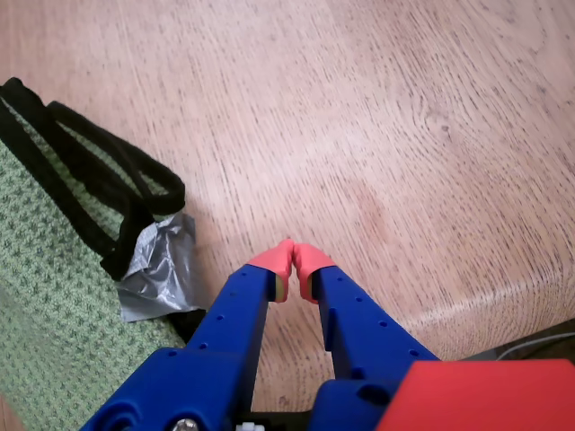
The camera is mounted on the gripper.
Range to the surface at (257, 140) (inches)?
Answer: About 19.6 inches.
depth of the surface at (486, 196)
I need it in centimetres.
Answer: About 46.3 centimetres.
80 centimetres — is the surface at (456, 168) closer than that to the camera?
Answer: Yes.
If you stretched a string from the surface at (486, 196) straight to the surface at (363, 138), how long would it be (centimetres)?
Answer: About 11.1 centimetres.
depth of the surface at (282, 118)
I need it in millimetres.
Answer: About 507 millimetres.
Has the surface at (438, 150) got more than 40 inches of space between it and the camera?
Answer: No.
